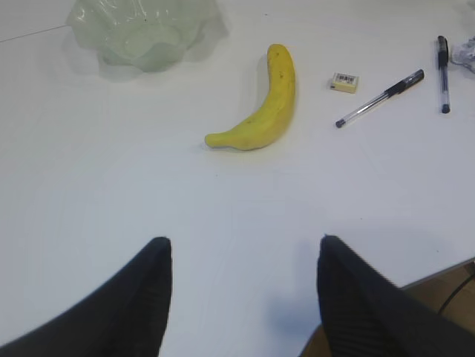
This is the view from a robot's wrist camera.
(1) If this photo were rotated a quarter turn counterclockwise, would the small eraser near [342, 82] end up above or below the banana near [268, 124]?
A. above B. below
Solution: A.
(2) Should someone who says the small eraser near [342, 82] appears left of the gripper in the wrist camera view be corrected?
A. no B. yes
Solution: B.
